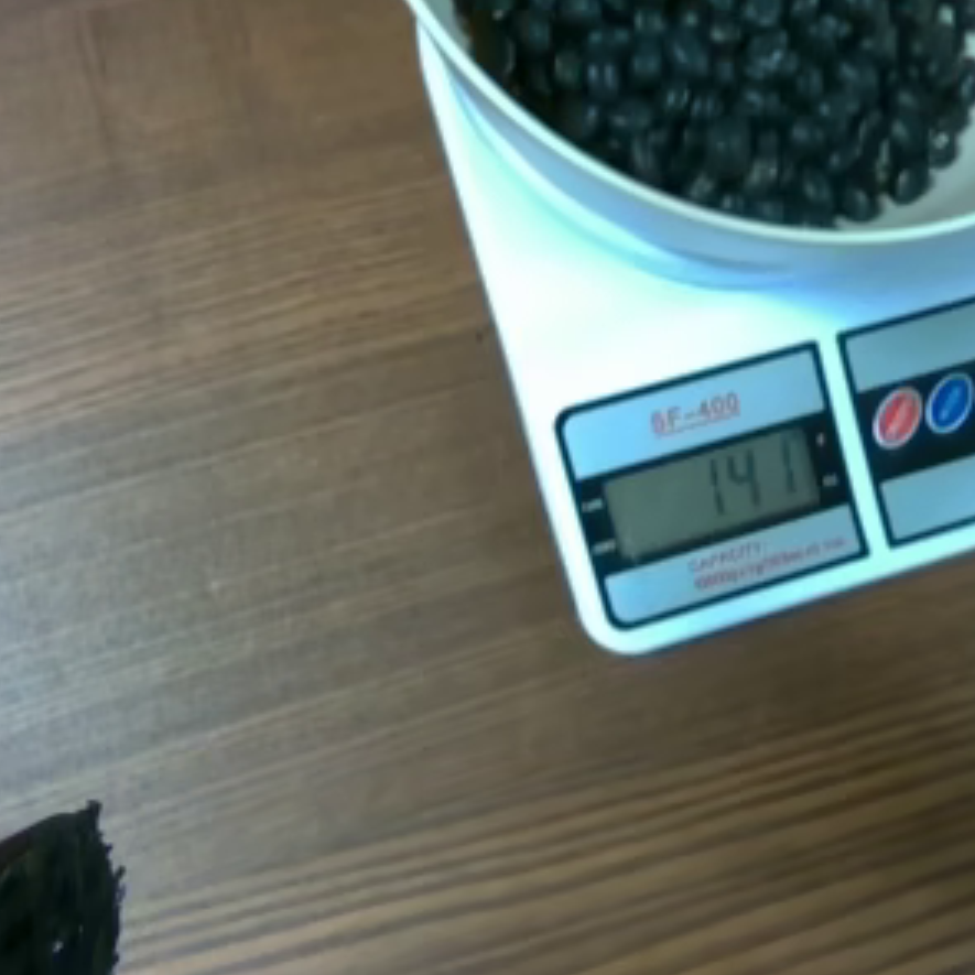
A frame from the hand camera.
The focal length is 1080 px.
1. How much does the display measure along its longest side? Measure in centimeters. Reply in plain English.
About 5.1 cm.
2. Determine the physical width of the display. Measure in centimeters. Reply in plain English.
I'd put it at 2.0 cm.
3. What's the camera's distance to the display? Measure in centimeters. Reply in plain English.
26.4 cm.
